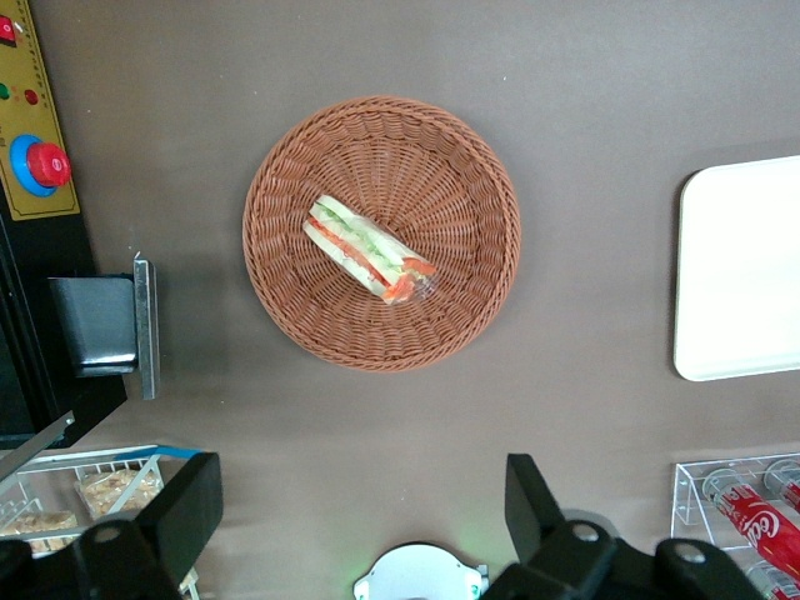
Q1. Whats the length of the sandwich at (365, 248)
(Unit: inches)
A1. 6.2 in

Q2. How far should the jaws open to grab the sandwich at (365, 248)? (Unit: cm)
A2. 5.3 cm

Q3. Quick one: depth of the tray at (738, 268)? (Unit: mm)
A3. 579 mm

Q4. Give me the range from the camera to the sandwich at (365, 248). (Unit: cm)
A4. 47.0 cm

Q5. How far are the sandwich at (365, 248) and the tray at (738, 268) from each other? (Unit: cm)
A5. 45.3 cm

